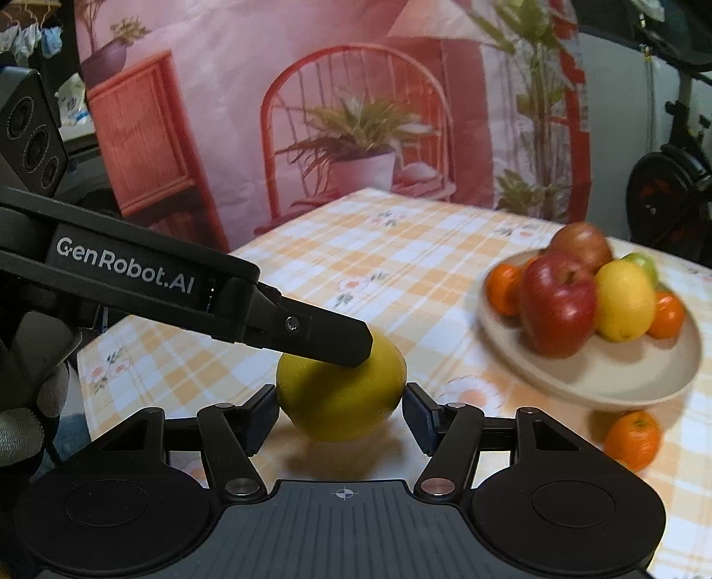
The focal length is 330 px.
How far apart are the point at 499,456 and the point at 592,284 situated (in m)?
0.118

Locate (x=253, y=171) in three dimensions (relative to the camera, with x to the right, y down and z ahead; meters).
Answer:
(-0.175, -0.280, 0.610)

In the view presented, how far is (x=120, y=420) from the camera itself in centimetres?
22.4

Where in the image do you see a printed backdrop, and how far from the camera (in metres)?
(356, 112), 0.581 metres

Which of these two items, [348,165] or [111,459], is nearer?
[111,459]

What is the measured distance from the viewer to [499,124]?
63.5 centimetres

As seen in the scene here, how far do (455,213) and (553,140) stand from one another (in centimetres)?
54.9

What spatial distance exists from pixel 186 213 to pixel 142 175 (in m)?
0.130

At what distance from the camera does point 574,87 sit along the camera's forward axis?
1.901 feet

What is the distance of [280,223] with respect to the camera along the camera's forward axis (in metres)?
0.687

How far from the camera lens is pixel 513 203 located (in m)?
0.750

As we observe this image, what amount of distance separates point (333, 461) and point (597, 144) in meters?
1.507

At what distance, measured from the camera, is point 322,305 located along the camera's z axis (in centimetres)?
30.8

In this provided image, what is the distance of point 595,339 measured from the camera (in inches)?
7.56

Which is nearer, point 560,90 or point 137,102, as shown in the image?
point 137,102

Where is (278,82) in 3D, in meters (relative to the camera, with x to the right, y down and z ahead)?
(-0.119, -0.439, 0.521)

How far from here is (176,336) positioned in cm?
31.5

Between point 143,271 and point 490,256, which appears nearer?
point 143,271
